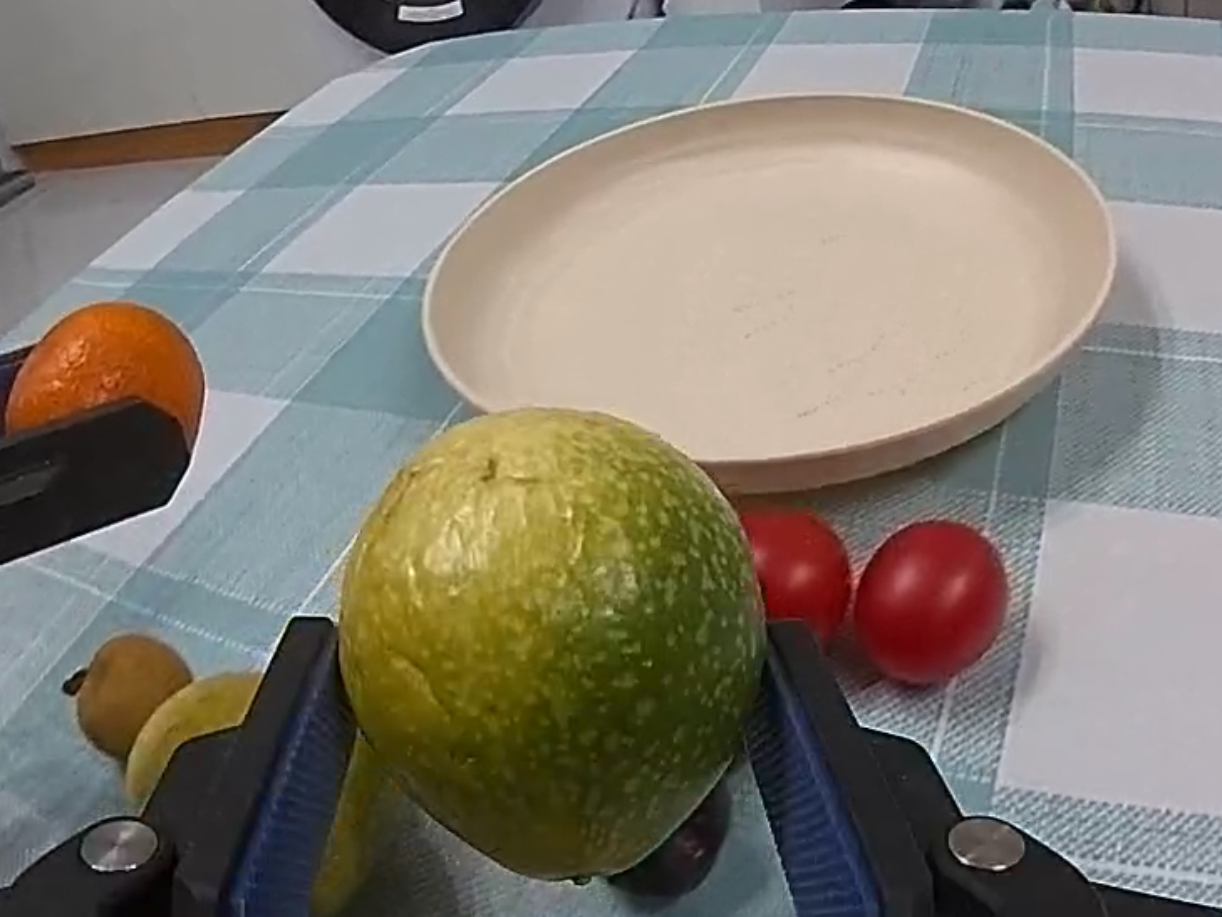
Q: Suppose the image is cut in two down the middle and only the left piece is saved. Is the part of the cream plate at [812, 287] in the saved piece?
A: no
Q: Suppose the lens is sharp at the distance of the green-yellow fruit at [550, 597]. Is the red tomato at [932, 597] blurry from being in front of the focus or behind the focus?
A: behind the focus
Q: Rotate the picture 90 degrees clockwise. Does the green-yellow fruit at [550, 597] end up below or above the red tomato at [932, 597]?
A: above
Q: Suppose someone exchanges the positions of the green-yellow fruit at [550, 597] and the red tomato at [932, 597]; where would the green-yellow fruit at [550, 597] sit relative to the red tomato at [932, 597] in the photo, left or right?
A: right
